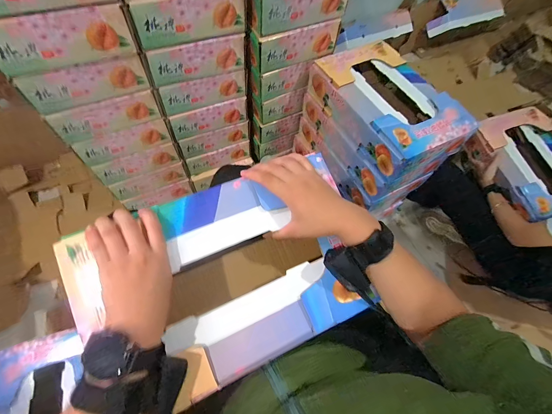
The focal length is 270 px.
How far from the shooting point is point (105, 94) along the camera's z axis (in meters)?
0.623

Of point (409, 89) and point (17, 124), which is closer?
point (409, 89)

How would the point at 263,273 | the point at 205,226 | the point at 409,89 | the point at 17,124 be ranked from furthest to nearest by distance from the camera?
1. the point at 17,124
2. the point at 409,89
3. the point at 263,273
4. the point at 205,226

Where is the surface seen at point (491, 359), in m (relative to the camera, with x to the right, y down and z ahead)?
(0.233, 0.166, 0.290)

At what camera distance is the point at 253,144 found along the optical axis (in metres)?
1.040

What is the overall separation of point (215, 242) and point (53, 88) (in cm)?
51.9

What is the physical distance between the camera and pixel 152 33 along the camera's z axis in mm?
567

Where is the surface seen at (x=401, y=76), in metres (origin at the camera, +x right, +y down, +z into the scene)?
(0.357, -0.370, 0.758)

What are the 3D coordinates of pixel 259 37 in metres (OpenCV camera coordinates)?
(-0.039, -0.415, 0.652)

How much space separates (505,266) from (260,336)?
937 mm

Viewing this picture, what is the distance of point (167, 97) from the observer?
71.0cm

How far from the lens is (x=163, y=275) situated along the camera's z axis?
0.332 m

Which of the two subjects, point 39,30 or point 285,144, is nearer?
point 39,30

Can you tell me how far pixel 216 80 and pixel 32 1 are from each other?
0.382m

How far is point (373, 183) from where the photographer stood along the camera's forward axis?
2.429 ft

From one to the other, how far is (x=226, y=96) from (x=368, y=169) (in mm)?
466

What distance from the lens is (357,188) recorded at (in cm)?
81.9

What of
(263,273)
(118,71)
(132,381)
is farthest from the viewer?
(118,71)

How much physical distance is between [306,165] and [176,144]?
59.4 cm

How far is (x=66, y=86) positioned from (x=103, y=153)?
209 millimetres

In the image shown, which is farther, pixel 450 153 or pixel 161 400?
pixel 450 153

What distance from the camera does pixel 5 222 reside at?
1.000m

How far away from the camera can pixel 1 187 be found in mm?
1031
